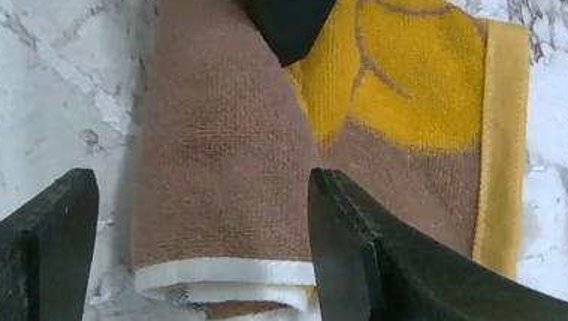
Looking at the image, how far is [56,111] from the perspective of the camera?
0.22 meters

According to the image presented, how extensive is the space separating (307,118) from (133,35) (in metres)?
0.07

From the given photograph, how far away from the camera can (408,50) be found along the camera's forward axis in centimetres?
25.8

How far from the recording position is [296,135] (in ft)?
0.68

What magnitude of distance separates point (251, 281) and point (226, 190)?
1.08 inches

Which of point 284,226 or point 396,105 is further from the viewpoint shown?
point 396,105

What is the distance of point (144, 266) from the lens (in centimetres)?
19.0

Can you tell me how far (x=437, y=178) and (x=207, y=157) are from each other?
0.10 metres

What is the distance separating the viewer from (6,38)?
218mm

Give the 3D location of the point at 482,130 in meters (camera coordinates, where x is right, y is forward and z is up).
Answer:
(0.076, 0.258, 0.012)

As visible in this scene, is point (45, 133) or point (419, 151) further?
point (419, 151)

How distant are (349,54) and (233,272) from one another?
0.10 m

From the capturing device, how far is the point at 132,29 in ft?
0.78

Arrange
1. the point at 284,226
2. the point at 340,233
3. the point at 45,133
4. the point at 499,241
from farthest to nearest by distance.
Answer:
the point at 499,241
the point at 45,133
the point at 284,226
the point at 340,233

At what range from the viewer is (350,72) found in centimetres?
25.0

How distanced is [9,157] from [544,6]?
253mm

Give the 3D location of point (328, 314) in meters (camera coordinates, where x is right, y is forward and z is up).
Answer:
(0.008, 0.128, -0.029)

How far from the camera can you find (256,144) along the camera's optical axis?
0.20 metres

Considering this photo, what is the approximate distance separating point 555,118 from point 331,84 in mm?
126

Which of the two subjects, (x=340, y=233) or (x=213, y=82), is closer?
(x=340, y=233)

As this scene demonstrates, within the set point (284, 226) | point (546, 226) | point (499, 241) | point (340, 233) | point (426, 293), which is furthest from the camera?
point (546, 226)

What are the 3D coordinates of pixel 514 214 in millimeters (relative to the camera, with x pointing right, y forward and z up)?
(87, 255, -20)

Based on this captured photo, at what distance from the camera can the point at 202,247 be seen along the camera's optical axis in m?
0.19
